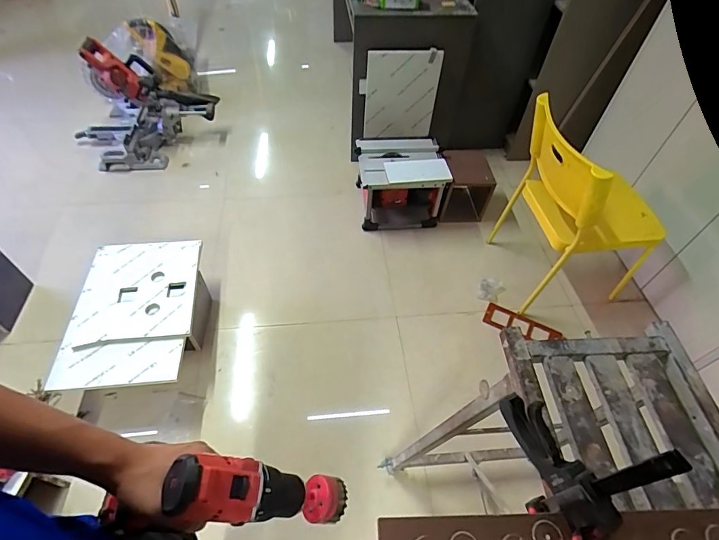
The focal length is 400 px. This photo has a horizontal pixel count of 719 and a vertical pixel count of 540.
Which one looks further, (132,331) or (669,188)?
(669,188)

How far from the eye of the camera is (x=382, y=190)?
6.005 ft

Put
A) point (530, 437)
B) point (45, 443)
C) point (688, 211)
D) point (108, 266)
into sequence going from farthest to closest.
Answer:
point (688, 211), point (108, 266), point (530, 437), point (45, 443)

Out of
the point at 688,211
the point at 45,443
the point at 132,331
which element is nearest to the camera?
the point at 45,443

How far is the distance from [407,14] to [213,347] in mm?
1676

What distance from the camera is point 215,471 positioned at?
365 millimetres

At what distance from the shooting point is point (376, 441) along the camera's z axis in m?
1.480

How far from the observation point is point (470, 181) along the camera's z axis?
6.589 feet

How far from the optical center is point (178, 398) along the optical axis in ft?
4.791

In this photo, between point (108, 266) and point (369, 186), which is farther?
point (369, 186)

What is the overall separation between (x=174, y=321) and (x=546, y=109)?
1484mm

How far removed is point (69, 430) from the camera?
1.287ft

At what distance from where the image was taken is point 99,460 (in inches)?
15.46

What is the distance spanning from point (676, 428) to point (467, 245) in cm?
150.3

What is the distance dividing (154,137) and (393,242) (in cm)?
139.2

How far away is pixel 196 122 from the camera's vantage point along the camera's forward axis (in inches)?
87.49

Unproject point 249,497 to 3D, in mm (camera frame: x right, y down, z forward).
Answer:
(-104, 215, 382)

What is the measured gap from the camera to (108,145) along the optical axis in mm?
2139

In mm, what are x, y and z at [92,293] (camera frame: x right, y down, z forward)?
(-967, 85, 1459)

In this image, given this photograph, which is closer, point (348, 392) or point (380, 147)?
point (348, 392)

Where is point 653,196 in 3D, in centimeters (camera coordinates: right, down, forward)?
(134.2, -33.4, 184.3)

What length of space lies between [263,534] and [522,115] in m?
2.368

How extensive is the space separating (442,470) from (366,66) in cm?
176.1
